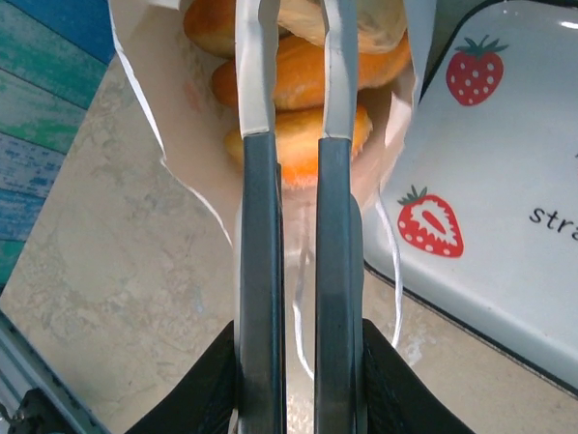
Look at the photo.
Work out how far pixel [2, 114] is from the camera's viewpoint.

528mm

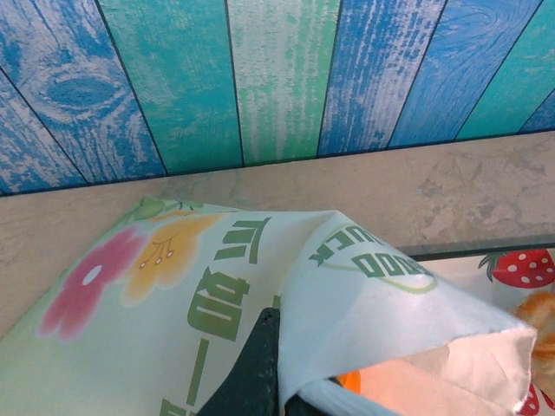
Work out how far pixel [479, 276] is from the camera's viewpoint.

338mm

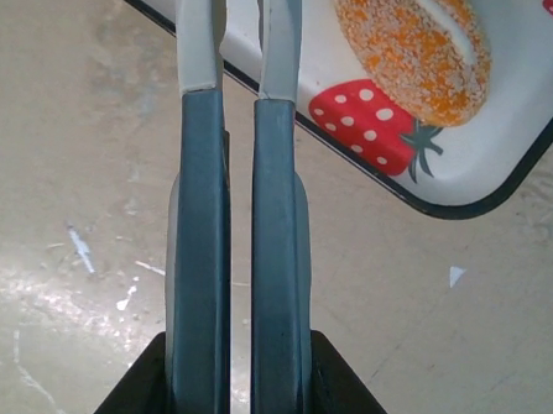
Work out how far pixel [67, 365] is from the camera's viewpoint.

319mm

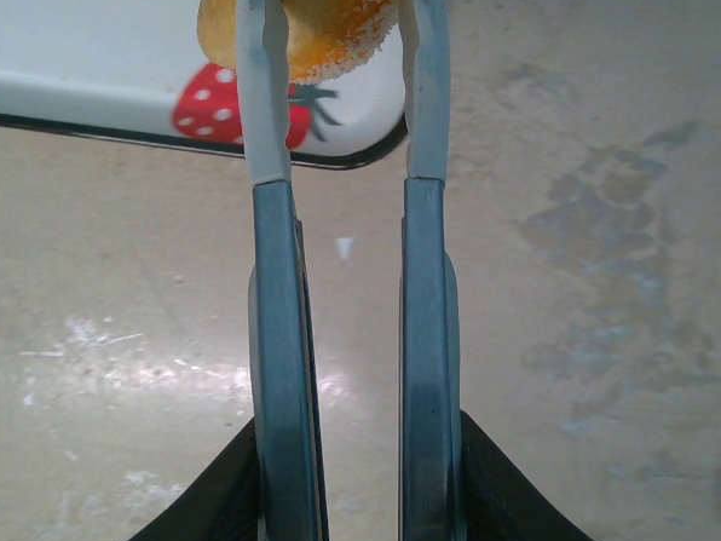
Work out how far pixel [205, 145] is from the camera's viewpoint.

246mm

